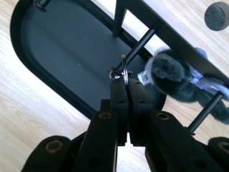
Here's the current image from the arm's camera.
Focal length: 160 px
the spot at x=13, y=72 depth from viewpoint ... 29.0 centimeters
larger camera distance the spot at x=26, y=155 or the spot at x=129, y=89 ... The spot at x=26, y=155
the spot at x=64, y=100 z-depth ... 29.8 centimeters
